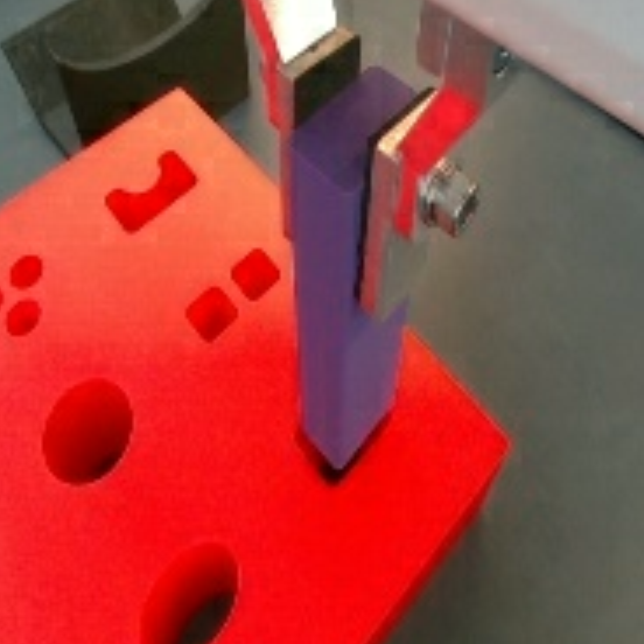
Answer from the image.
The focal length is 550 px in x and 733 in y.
In the real scene, the spot at pixel [309, 239] and the spot at pixel [379, 96] are separated by 31mm, point to point.
Between the spot at pixel [124, 362] and the spot at pixel [463, 372], the distance is 167mm.
From the viewpoint of this photo, the spot at pixel [463, 372] is 286mm away.
Measured from the camera, the farther of the spot at pixel [124, 362] and the spot at pixel [309, 239] is the spot at pixel [124, 362].
Measured from the camera, the spot at pixel [124, 376] is 224mm away.
Of the pair the spot at pixel [379, 96] and the spot at pixel [99, 180], the one farther out is the spot at pixel [99, 180].
